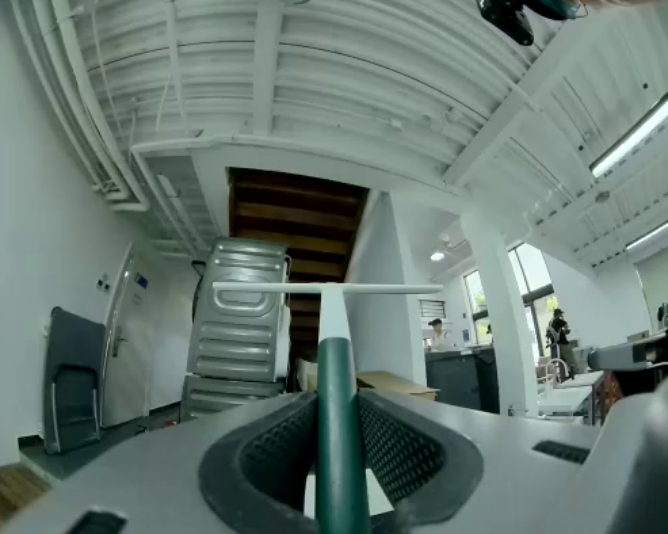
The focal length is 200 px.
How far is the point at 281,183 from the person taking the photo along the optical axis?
178.6 centimetres

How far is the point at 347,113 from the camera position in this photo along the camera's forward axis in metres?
1.389

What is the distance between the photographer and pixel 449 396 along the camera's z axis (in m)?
1.175

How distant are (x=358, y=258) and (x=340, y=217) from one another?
557 millimetres

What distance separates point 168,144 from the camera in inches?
44.21

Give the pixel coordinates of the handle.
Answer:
(338, 452)

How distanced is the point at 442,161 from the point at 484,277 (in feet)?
3.823

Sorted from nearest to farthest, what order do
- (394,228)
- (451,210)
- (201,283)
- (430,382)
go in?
(201,283), (430,382), (394,228), (451,210)

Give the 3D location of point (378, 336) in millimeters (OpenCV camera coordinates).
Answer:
(380, 583, 1629)

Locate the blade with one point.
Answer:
[343,288]

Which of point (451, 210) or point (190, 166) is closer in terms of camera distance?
point (190, 166)

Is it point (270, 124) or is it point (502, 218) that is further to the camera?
point (502, 218)

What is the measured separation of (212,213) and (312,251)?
109.8 centimetres

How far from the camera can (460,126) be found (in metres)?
1.436

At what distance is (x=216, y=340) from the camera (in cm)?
95.1

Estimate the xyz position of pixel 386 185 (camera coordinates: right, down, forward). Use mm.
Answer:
(454, -717, 1715)

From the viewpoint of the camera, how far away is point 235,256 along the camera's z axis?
118.3 centimetres

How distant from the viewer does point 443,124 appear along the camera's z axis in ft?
4.425

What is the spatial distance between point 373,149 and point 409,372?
172.5cm
